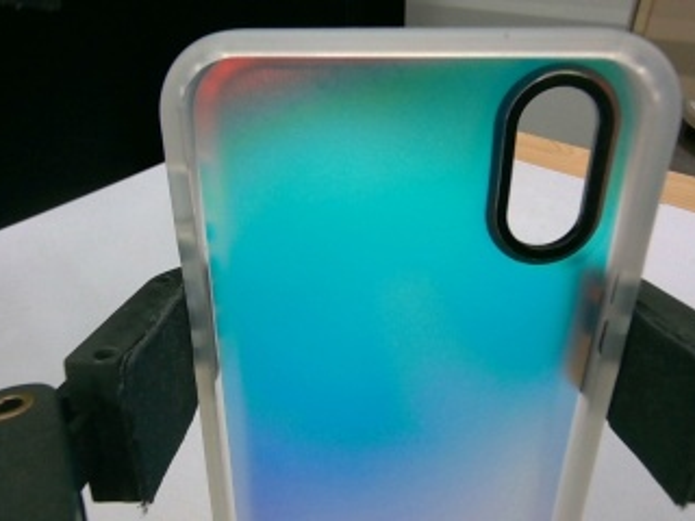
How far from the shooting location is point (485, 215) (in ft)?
0.227

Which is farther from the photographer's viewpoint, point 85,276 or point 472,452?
point 85,276

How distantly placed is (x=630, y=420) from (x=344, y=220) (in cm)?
5.8

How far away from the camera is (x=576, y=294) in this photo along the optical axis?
0.074 metres

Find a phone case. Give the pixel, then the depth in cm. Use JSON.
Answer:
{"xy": [400, 294], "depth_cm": 7.5}

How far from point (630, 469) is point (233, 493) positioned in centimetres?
19.2

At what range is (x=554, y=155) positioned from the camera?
0.473 m

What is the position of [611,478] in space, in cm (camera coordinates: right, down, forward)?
(11.5, 9.6, 20.4)

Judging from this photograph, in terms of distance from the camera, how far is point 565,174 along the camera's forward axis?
15.90 inches

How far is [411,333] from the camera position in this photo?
0.078 meters

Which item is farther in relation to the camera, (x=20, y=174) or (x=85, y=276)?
(x=20, y=174)

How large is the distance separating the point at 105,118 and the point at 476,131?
1.137m

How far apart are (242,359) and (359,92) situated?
0.157 ft

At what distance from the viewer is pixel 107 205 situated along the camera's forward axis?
0.430 meters

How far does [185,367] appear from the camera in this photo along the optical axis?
79 millimetres

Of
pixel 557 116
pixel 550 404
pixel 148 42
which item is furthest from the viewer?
pixel 557 116

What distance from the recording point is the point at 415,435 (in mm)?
87

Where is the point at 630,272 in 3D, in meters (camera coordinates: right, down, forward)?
(0.043, 0.002, 0.071)
